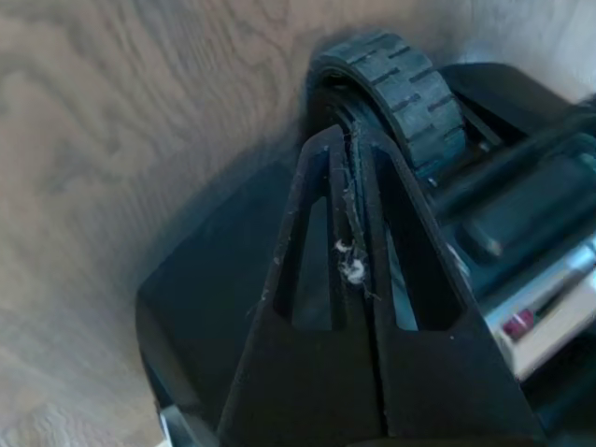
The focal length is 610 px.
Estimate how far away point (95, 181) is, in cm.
44.8
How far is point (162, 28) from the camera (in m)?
0.381
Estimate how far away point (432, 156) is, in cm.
42.4
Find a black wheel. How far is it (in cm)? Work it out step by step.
Location: (375, 66)
Endpoints: (324, 51), (465, 140)
Size in pixels = √((465 - 324)² + (140 - 51)²) = 167 px
Physical size ≈ 12.3 cm
Distance from the camera = focal length × physical size / size in pixels = 610 × 12.3 / 167 = 44.9 cm
